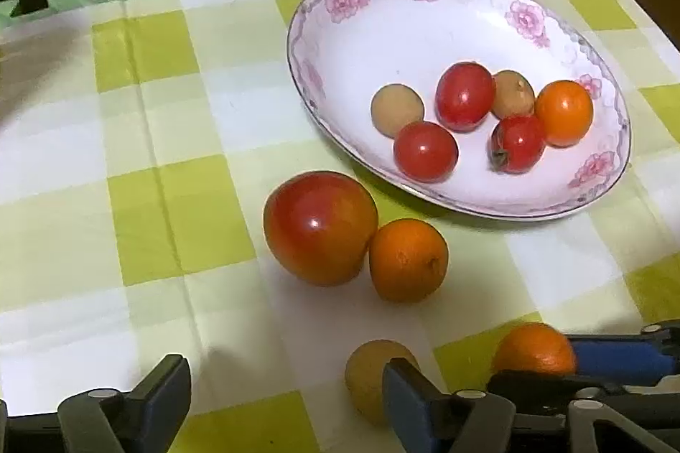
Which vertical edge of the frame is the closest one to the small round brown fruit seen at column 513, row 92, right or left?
right
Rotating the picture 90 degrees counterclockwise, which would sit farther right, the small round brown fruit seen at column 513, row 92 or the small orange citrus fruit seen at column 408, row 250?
the small orange citrus fruit
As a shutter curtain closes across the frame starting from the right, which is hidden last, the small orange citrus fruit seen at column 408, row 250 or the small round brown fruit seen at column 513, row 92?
the small orange citrus fruit
